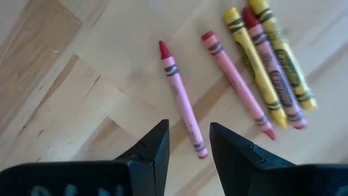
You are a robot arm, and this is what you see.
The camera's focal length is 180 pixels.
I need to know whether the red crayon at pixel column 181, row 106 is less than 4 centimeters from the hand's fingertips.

Yes.

